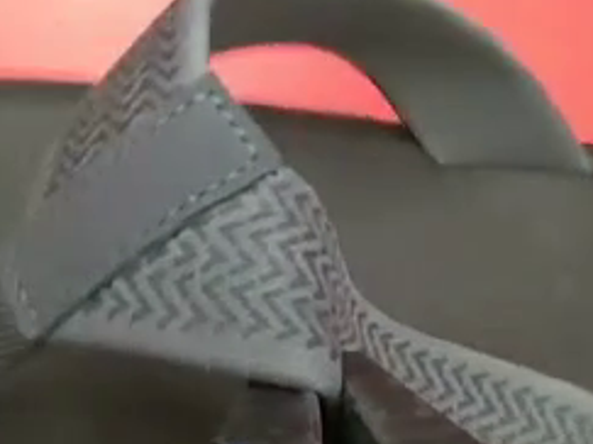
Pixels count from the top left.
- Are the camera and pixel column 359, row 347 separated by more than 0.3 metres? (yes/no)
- no
